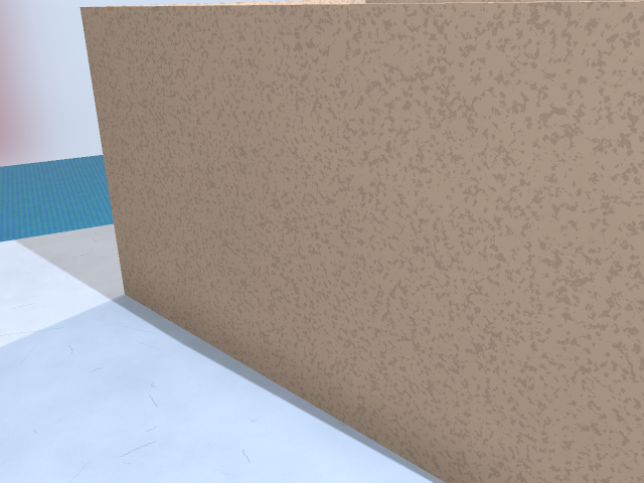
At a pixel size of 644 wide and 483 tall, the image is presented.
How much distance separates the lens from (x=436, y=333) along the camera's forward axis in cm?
28.2

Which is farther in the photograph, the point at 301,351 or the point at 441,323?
the point at 301,351

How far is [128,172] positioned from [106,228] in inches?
9.07

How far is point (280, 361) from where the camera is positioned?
14.83 inches

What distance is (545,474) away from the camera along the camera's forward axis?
0.26m

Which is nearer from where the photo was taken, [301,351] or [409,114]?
[409,114]

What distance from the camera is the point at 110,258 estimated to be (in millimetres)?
580

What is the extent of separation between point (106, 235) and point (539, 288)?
501 millimetres

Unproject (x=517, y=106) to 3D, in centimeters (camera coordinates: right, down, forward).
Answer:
(7.1, -4.9, 22.4)

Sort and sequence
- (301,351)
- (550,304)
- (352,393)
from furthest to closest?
(301,351), (352,393), (550,304)

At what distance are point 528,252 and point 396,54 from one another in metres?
0.10

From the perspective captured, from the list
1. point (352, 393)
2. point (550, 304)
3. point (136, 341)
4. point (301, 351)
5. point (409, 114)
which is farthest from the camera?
point (136, 341)

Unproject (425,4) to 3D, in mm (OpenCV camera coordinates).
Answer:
(40, -91, 239)

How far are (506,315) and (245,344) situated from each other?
0.644 ft

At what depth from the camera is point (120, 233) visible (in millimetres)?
482

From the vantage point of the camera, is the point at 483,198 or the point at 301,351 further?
the point at 301,351

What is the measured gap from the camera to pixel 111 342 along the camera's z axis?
43.7 cm

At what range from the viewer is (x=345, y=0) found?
591mm

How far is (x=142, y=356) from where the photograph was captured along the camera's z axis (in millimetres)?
419

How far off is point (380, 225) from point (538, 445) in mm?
115

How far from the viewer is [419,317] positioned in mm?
286

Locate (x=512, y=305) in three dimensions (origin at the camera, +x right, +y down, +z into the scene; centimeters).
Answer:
(7.6, 2.6, 24.9)
